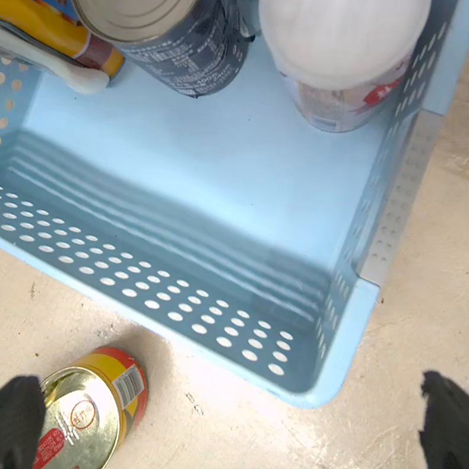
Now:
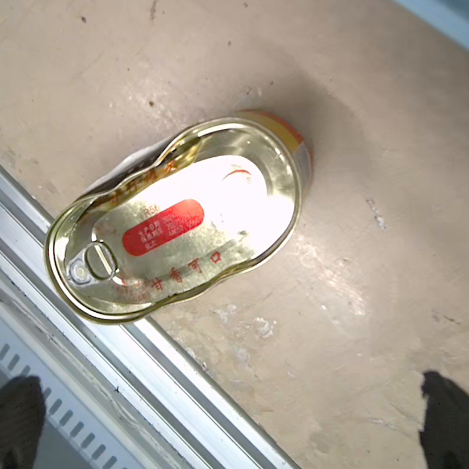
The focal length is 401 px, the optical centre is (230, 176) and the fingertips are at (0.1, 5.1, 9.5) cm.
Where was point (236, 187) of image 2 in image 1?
[82, 414]
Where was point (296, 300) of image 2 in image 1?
out of view
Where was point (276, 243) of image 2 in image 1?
[110, 451]
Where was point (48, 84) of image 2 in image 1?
out of view
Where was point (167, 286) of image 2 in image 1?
out of view
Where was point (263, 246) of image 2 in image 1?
[104, 454]
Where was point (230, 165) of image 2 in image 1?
[75, 399]
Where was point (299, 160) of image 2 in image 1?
[121, 383]
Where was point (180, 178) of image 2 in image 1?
[46, 415]
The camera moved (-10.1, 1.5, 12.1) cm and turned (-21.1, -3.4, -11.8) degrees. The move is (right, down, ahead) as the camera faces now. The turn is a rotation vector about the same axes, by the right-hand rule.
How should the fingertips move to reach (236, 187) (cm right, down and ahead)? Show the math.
Match in image 1: (82, 414)
Lens distortion: small
Without the rotation = (82, 414) rotated by (21.1, 3.4, 11.8) degrees = (99, 215)
Parallax in x = 99 - 236 = -137 px
Pixels from centre = 99 - 230 = -131 px
Depth = (focal length × move right - pixels from centre × move ahead) / parallax = (401 × (-10.1) - (-131) × 12.1) / (-137) = (-4050.1 - (-1585.1)) / (-137) = -2465 / (-137) = 18.0 cm
Right of the camera = (x - centre x) × depth / focal length = (236 - 230) × 18.0 / 401 = 0.3 cm
Down from the camera = (y - centre y) × depth / focal length = (187 - 176) × 18.0 / 401 = 0.5 cm
Offset = (right, down, depth) - fingertips = (0.3, 0.5, 18.0) - (0.1, 5.1, 9.5) = (0.2, -4.6, 8.5) cm
Between the fingers? no
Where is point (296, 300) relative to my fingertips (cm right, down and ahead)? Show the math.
Match in image 1: out of view, so can't triangulate
Depth ≈ 22.7 cm
Right of the camera ≈ 3.8 cm
Down from the camera ≈ 6.6 cm
Offset = (right, down, depth) - fingertips = (3.8, 6.6, 22.7) - (0.1, 5.1, 9.5) = (3.7, 1.5, 13.2) cm
Between the fingers? no
